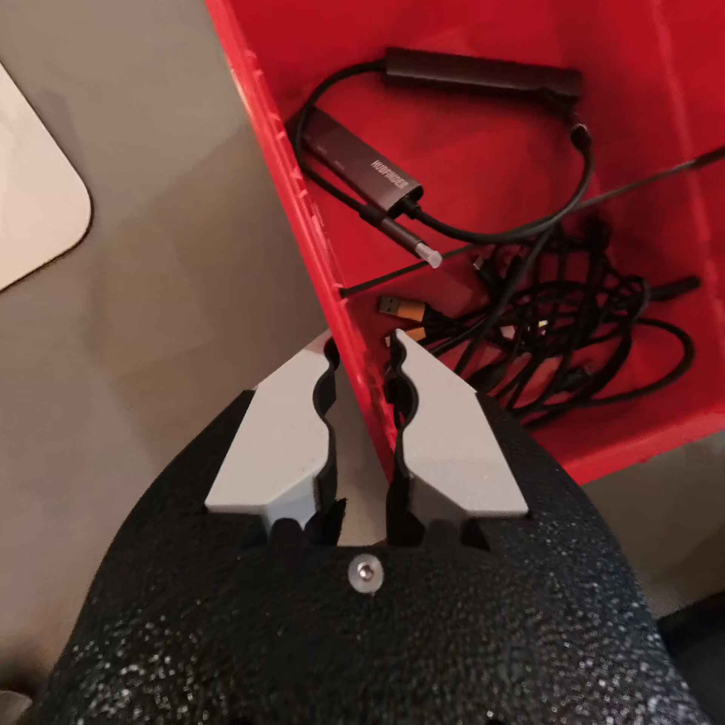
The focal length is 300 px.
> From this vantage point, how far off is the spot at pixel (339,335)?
111 millimeters.
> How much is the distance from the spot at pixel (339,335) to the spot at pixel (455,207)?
146 millimeters.
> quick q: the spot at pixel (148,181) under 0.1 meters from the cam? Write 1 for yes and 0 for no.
0
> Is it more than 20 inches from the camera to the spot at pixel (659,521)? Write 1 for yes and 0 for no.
0
